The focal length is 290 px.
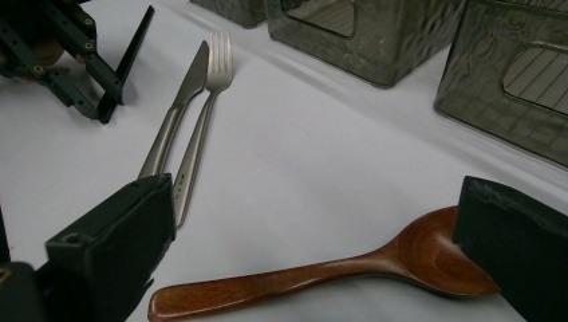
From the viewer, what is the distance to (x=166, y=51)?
1.026 feet

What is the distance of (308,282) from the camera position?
0.135m

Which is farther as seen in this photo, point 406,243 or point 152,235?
point 406,243

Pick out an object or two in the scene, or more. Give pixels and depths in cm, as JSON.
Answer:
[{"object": "spoon", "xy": [302, 278], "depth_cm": 13.7}]

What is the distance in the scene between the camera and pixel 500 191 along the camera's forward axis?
0.244ft

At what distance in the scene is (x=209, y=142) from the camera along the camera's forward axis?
21.2 cm

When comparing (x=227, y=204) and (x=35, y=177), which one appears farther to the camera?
(x=35, y=177)

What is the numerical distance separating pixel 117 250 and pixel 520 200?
94 millimetres

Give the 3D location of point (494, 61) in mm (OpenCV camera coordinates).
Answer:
(117, -56, 159)

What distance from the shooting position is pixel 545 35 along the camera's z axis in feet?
0.450

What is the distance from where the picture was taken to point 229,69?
27.0 cm

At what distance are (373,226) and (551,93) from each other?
0.171 m

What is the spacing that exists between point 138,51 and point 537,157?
36.4 cm

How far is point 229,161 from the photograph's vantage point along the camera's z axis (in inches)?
7.77

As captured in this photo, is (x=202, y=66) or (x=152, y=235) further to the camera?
(x=202, y=66)

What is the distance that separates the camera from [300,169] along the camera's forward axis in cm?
18.5

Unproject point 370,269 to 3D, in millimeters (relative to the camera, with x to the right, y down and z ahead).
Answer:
(41, 49, 134)

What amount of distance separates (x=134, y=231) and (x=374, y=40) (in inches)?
7.98
